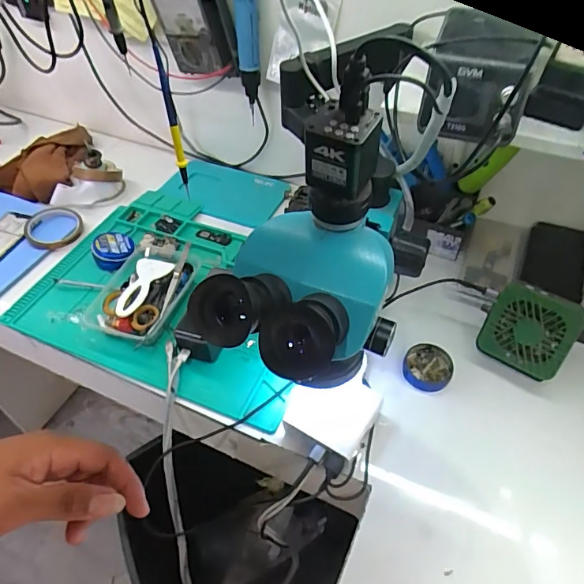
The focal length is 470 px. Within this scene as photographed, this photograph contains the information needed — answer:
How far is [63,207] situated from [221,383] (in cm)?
46.7

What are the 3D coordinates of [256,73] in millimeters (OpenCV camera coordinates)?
(-55, -345, 738)

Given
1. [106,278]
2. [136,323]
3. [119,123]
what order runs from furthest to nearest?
[119,123]
[106,278]
[136,323]

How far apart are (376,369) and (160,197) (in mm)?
508

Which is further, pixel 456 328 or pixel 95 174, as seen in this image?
pixel 95 174

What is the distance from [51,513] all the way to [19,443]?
5.1 centimetres

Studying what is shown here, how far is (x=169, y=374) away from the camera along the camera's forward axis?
23.60 inches

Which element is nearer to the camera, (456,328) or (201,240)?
(456,328)

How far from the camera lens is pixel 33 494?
302 millimetres

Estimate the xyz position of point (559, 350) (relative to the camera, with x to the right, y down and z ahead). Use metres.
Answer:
(0.312, 0.068, 0.545)

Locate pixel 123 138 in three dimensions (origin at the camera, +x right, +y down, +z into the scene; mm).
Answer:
(-351, -320, 975)

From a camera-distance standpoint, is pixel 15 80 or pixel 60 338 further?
pixel 15 80

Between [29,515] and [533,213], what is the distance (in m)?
0.778

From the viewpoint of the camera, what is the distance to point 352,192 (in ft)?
1.121

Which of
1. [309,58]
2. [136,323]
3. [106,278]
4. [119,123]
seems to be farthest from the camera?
[119,123]

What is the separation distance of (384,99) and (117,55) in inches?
17.81

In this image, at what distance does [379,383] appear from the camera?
59.4 centimetres

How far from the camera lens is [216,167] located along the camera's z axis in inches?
35.88

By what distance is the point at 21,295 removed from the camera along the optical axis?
718 millimetres

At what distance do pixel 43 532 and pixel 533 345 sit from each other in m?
1.297

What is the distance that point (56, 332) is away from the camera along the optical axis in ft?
2.187

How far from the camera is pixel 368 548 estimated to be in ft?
1.568

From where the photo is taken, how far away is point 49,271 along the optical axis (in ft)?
2.445
